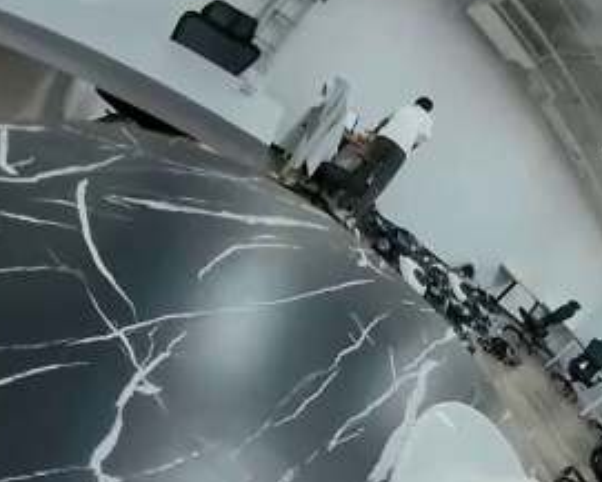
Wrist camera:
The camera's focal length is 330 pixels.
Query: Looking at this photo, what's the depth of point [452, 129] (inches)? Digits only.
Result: 170.2
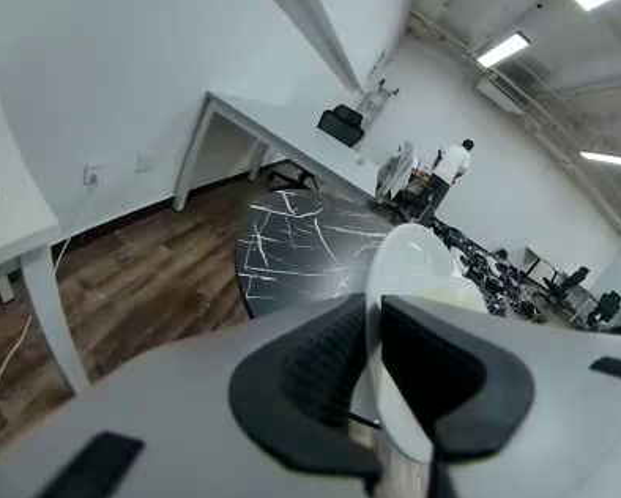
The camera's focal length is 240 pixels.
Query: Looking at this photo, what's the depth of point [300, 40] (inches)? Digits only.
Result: 50.0
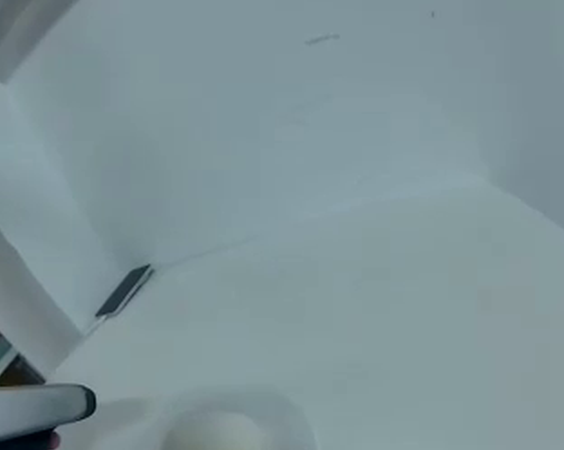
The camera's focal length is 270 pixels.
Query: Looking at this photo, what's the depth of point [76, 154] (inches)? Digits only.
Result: 19.9
